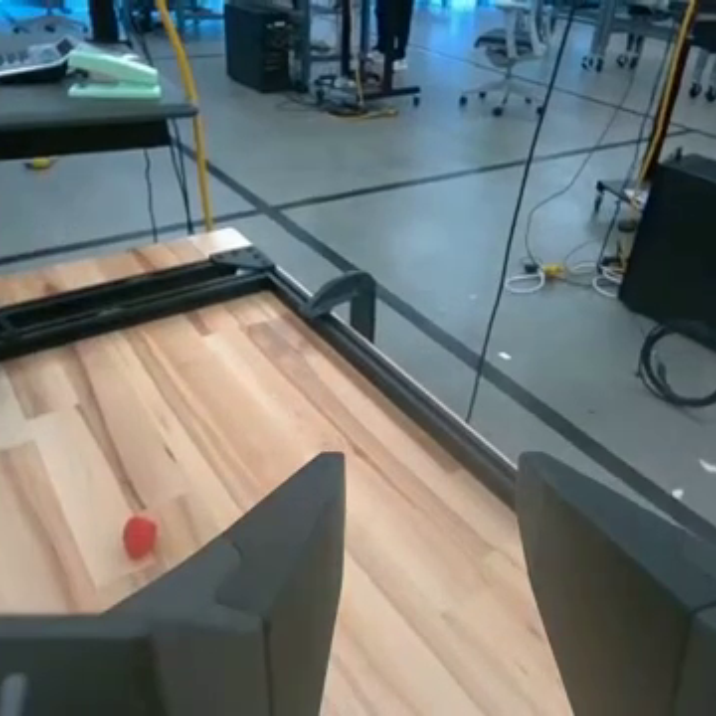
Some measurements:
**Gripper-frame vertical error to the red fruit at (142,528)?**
21 centimetres down

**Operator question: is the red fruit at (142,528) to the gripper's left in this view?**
yes

